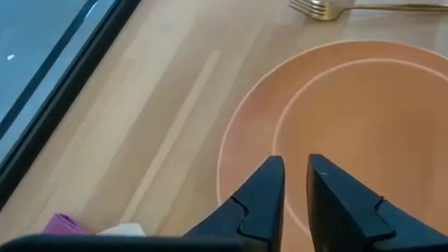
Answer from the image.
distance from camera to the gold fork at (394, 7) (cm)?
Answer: 35.3 cm
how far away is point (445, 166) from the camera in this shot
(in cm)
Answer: 25.9 cm
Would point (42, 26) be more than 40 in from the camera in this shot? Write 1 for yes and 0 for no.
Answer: 1
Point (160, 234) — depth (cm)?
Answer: 32.7 cm
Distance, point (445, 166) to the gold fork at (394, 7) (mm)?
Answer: 188 mm
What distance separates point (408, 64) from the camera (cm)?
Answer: 24.3 cm
